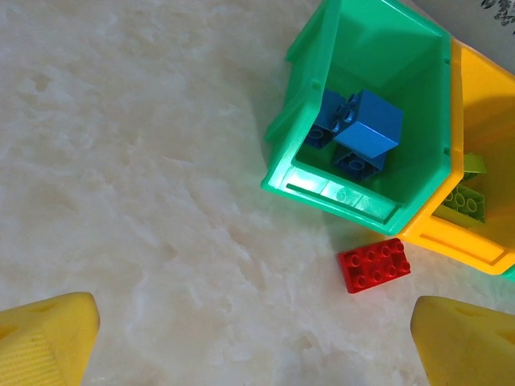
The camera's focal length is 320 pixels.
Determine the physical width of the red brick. 3.1 cm.
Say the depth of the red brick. 25.2 cm.
